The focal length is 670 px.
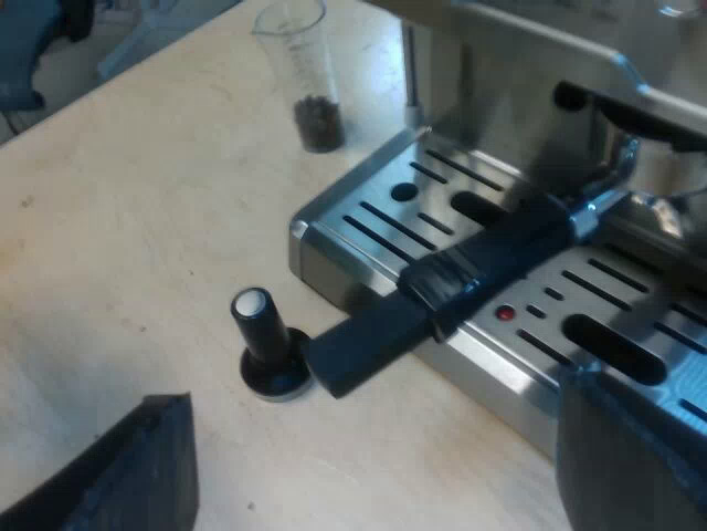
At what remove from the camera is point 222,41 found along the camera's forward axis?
0.702m

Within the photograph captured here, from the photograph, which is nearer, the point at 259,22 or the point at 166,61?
the point at 259,22

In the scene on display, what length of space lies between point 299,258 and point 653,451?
0.375 m

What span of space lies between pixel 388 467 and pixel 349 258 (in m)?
0.125

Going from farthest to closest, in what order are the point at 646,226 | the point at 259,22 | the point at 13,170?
the point at 13,170
the point at 259,22
the point at 646,226

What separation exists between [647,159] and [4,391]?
16.45 inches

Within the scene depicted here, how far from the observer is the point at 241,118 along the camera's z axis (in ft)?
2.006

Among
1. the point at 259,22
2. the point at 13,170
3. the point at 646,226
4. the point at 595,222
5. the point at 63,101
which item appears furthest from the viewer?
the point at 63,101

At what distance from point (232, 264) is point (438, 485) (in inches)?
8.84

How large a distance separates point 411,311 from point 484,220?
180 millimetres

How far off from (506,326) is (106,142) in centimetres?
43.0

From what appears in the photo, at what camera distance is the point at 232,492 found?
385mm

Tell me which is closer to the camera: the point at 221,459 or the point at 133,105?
the point at 221,459

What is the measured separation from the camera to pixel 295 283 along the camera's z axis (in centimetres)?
47.7

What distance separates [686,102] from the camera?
0.186 metres

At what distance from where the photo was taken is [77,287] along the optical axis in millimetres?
509

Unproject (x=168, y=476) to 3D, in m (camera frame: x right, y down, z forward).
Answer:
(-0.029, 0.029, 0.100)

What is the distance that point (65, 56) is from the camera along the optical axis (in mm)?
2180

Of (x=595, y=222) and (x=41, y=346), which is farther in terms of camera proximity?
(x=41, y=346)

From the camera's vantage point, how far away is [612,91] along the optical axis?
20.2 centimetres

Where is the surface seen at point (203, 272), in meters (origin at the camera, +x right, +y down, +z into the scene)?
(-0.118, -0.004, 0.498)

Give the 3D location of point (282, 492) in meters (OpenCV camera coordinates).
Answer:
(-0.046, 0.120, 0.381)

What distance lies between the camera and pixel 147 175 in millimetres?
580
